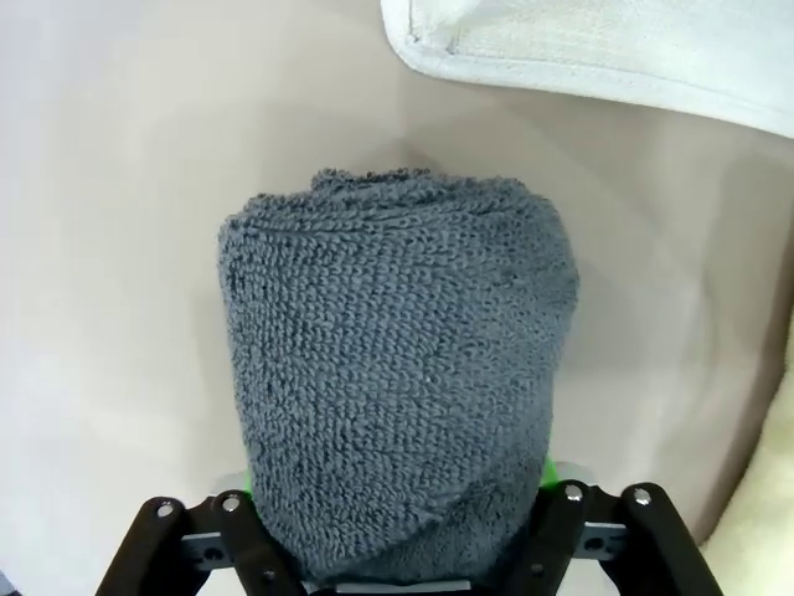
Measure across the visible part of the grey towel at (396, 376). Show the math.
True size ≈ 6.4 cm
Opposite edges: (235, 376), (552, 376)
Size in pixels = 552 − 235 = 317 px
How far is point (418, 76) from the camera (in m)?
0.125
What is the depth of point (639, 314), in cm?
14.6
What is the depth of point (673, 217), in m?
0.136
